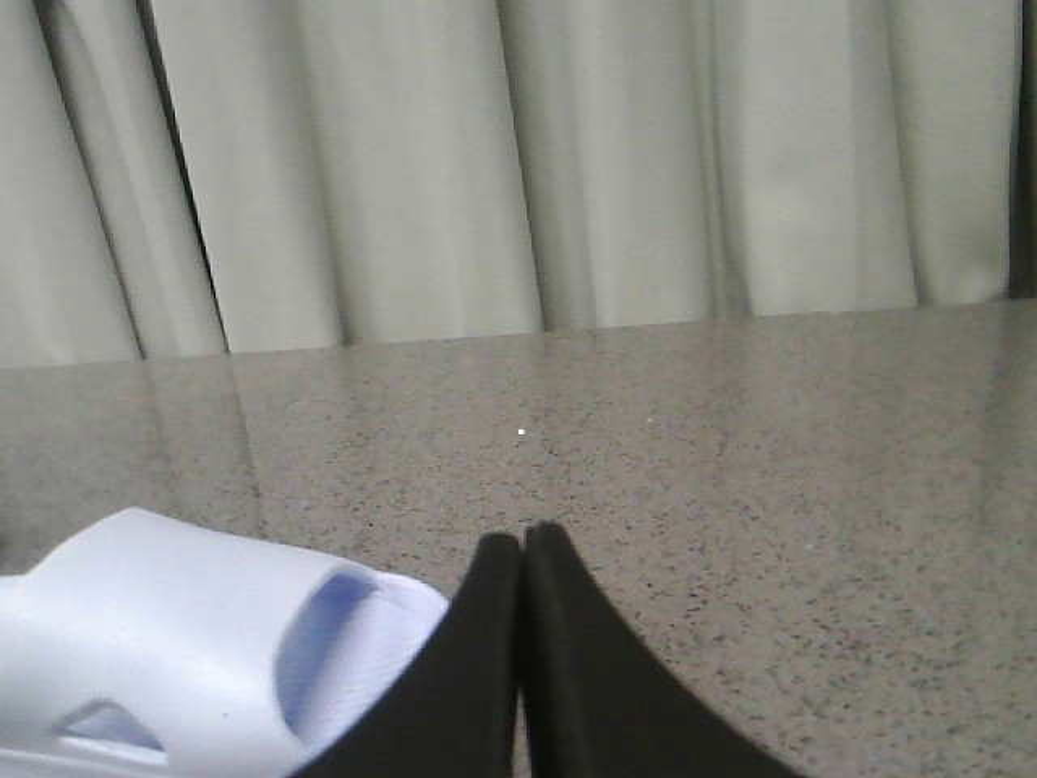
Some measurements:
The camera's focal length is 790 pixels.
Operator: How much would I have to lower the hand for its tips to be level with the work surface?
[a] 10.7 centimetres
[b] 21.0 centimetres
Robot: [a]
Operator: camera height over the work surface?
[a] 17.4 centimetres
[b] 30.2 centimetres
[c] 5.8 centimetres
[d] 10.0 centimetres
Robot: [a]
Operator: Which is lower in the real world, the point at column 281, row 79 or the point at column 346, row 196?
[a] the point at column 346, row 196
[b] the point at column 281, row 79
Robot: [a]
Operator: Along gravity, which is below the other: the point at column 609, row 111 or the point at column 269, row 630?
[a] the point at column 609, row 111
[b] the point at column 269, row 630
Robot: [b]
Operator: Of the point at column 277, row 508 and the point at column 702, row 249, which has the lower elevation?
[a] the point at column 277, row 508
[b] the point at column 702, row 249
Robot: [a]
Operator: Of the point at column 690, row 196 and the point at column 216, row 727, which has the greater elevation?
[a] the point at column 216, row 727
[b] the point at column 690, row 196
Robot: [b]
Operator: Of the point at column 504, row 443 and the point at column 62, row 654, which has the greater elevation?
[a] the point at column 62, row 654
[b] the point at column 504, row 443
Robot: [a]
